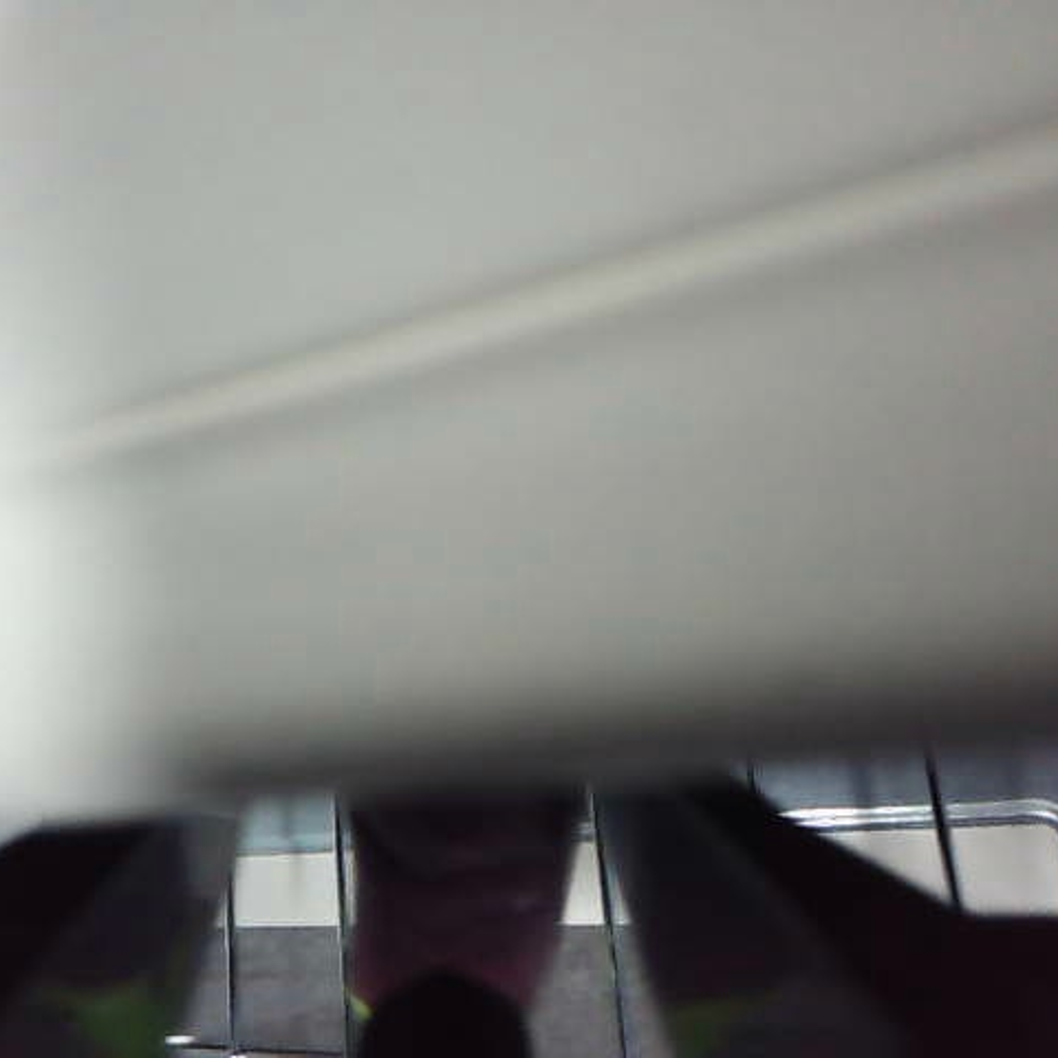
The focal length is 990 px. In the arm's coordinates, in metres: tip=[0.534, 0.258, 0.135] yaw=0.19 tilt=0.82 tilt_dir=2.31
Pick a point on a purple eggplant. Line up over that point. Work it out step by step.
Purple eggplant: at (457, 913)
Spot straight below the gripper: (428, 717)
Error right in the picture ≈ 0.023 m
Error up in the picture ≈ -0.021 m
Picture right, in the arm's axes = (cos(yaw), sin(yaw)) = (cos(0.19), sin(0.19)) = (0.982, 0.189)
Picture up, in the arm's axes = (-sin(yaw), cos(yaw)) = (-0.189, 0.982)
Move = error right * picture right + error up * picture up = 0.023 * (0.982, 0.189) + (-0.021) * (-0.189, 0.982) = (0.027, -0.016) m
Target = tip + move = (0.534, 0.258) + (0.027, -0.016) = (0.561, 0.242) m
Distance to move = sqrt(0.027^2 + (-0.016)^2) = 0.031 m
Lined up to begin with (within 0.02 m)? 0.031 >= 0.02, so no
